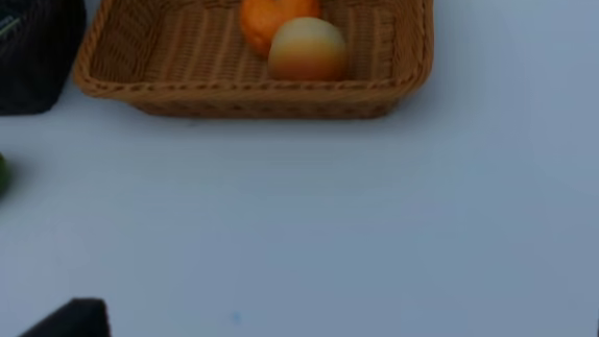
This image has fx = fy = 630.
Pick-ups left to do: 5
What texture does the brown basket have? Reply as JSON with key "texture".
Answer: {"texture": "woven"}
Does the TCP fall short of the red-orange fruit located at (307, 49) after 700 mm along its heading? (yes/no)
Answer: no
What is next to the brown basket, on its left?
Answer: A black object
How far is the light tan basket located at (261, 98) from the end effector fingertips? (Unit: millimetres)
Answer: 392
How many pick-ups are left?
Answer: There are 5 pick-ups left.
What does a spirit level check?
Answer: It checks whether a surface is level or upright.
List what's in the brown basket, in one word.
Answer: Fruit
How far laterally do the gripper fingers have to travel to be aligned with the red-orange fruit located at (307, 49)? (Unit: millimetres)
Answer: left: 24
